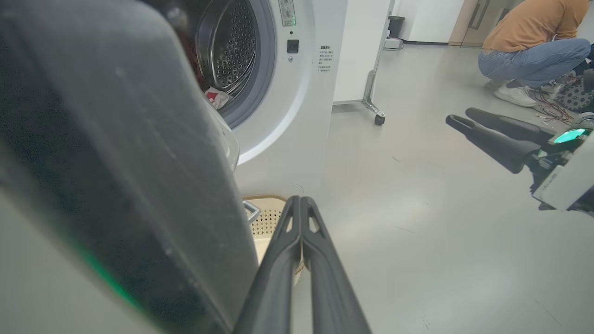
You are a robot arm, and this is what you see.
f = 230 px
The 3D distance between the point at [283, 61] and the point at [270, 112] comes to 100 millimetres.
The actual distance between the point at [389, 293] and the point at [352, 38] is close to 1042 millimetres.
The point at [283, 61] lies at roughly 403 millimetres from the camera.
Measured point to point, the point at [311, 81] and the point at [426, 295] are 622 millimetres apart.
